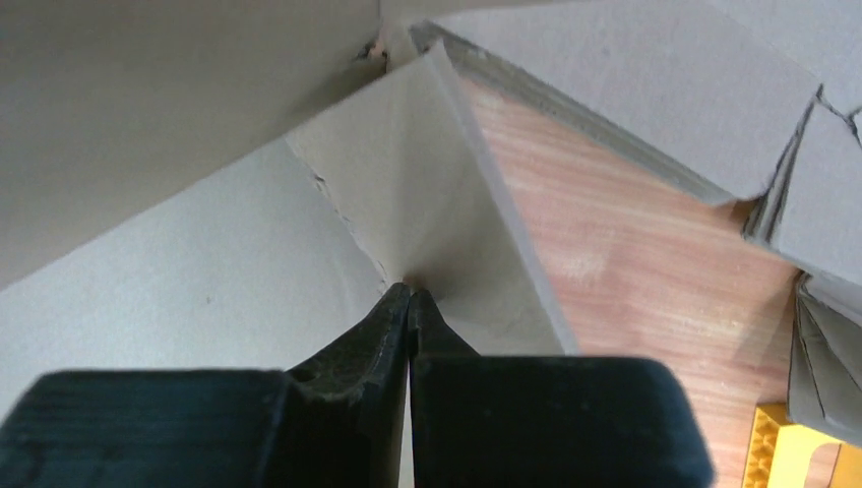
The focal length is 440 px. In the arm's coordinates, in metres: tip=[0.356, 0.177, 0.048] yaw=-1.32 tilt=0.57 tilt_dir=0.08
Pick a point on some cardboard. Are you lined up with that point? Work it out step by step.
Cardboard: pixel (660, 71)
Spot straight below the gripper: (404, 258)
Error right in the image ≈ 0.085 m
Error up in the image ≈ 0.071 m
Image right, in the arm's axes = (cos(yaw), sin(yaw)) = (cos(-1.32), sin(-1.32)) = (0.248, -0.969)
Image up, in the arm's axes = (-sin(yaw), cos(yaw)) = (0.969, 0.248)
Move = error right * image right + error up * image up = 0.085 * (0.248, -0.969) + 0.071 * (0.969, 0.248) = (0.090, -0.065) m
Goal = tip + move = (0.356, 0.177) + (0.090, -0.065) = (0.446, 0.112) m
Length of the move = sqrt(0.090^2 + (-0.065)^2) = 0.111 m
Lined up (within 0.02 m)? 0.111 >= 0.02, so no
